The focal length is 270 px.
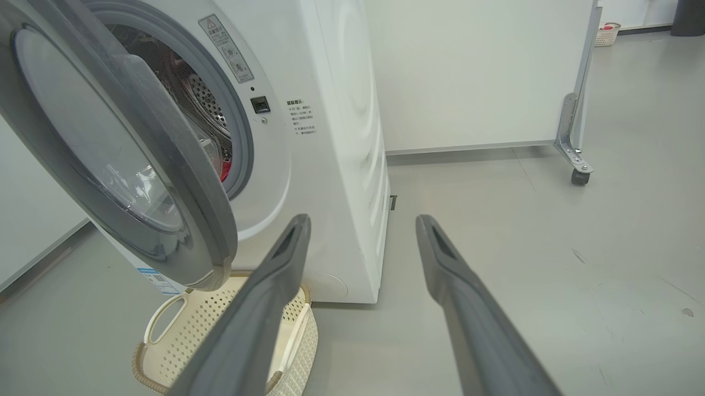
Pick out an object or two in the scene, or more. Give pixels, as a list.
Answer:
- steel drum [198, 95]

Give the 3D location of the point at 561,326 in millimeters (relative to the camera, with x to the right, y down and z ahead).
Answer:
(310, 160, 395)

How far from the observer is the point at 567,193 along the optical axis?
0.603 meters

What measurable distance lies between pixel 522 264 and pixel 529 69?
19.69 inches

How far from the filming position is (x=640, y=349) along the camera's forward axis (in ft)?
1.091

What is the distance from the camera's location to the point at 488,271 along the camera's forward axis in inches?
20.59

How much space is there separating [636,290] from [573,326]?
0.113 m

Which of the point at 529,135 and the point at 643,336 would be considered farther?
the point at 529,135

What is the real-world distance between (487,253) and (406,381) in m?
0.301

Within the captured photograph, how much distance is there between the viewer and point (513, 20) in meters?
0.608

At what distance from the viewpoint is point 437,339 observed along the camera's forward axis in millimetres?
459

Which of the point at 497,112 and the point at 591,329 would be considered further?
the point at 497,112

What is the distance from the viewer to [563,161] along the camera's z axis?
70.4cm

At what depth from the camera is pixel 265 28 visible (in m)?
0.269

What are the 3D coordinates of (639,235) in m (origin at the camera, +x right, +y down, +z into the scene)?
(0.500, 0.027, 0.455)

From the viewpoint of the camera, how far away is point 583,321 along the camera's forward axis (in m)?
0.390

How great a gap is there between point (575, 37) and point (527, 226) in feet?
1.516

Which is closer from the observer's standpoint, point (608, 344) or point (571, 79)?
point (608, 344)
